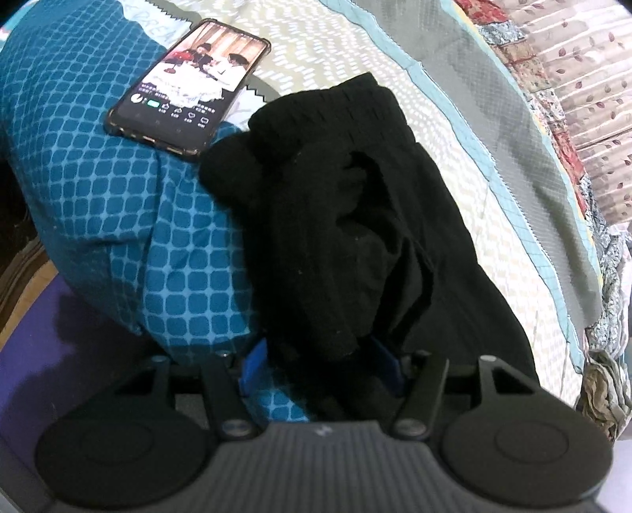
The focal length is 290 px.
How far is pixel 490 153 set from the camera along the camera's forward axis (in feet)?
1.512

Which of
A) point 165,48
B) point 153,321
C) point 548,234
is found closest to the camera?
point 153,321

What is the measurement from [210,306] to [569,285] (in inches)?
34.00

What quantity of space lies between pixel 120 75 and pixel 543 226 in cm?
77.1

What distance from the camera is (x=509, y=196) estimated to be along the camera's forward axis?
46.6 cm

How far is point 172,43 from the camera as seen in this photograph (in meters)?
0.166

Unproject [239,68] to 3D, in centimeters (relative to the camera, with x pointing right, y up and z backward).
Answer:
(-6.6, 16.4, -19.1)

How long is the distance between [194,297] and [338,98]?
0.138m

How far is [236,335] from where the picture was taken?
14.6 cm

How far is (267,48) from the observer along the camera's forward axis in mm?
213

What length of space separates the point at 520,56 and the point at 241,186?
1.062m

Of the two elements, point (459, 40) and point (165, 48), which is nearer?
point (165, 48)

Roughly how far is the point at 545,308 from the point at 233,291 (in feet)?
1.857

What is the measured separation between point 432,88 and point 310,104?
38.0 cm

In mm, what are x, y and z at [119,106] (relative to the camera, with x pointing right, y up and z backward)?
(-130, 107, -135)

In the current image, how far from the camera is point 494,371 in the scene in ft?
0.260

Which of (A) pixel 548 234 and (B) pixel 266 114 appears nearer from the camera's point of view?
(B) pixel 266 114

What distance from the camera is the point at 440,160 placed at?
1.083 ft

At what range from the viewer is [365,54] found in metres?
0.314

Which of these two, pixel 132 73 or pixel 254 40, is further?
pixel 254 40

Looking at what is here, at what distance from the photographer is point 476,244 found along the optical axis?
1.102 feet

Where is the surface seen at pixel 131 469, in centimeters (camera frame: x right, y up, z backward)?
(-3.8, -4.0, -4.0)

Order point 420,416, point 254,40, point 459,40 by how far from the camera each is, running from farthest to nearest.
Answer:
point 459,40
point 254,40
point 420,416
